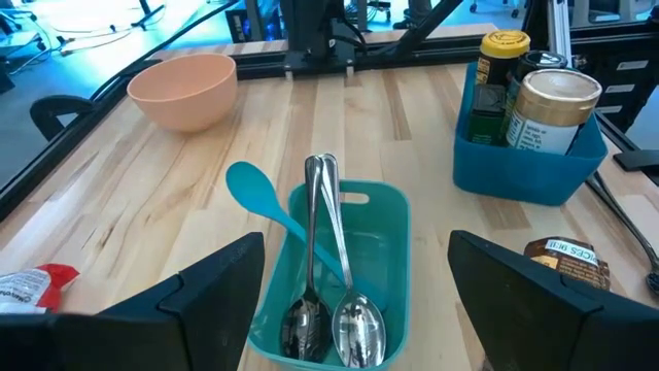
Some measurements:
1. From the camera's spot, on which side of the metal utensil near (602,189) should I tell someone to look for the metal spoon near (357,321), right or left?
left
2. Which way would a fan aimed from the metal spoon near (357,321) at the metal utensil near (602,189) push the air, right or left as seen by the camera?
right
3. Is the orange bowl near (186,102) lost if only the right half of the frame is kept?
yes
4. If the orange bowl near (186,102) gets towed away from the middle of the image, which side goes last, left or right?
right
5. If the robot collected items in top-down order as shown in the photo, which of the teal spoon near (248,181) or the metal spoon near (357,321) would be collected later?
the metal spoon
